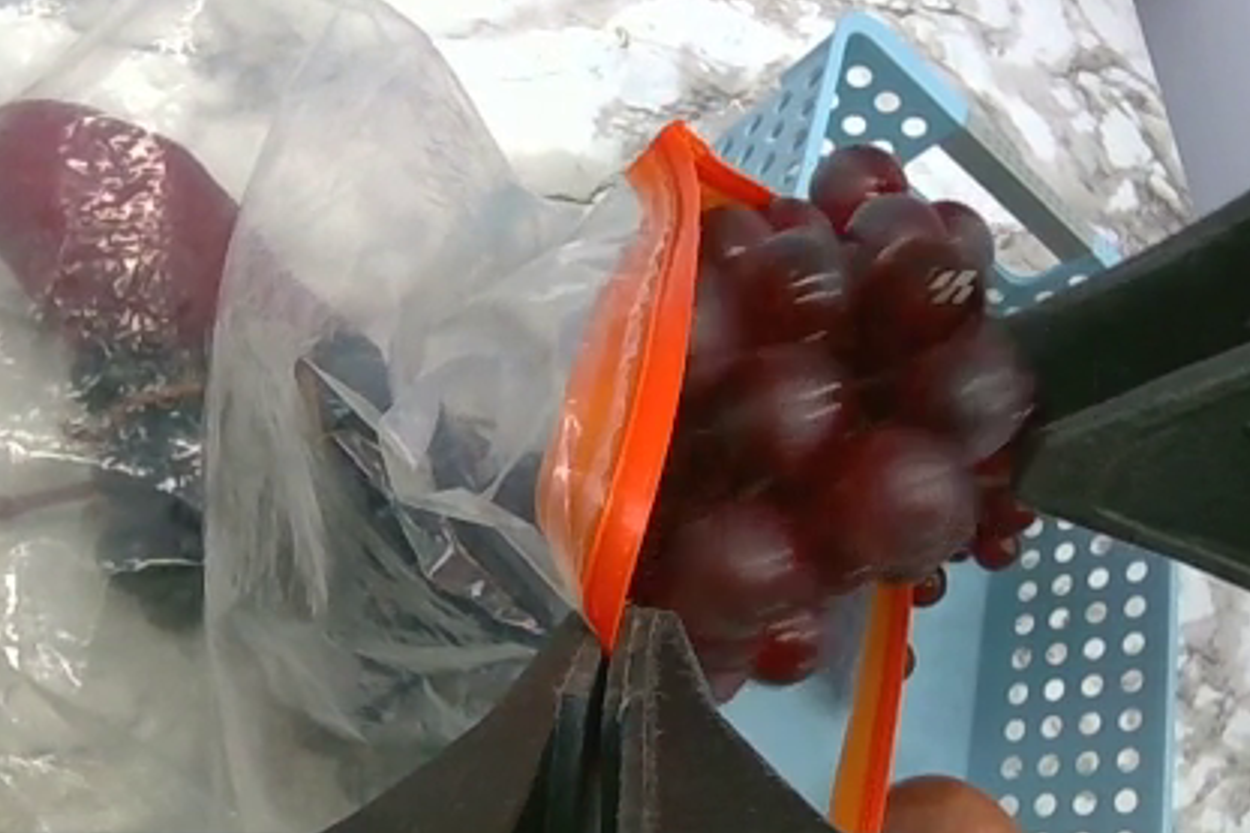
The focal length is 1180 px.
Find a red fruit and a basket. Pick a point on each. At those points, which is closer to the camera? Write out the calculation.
Red fruit: at (103, 218), depth ≈ 25.9 cm
Basket: at (1038, 699), depth ≈ 45.7 cm
Depths: 25.9 < 45.7
Closer: red fruit
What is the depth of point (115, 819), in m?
0.265
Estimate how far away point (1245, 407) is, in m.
0.178
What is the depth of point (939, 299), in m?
0.174
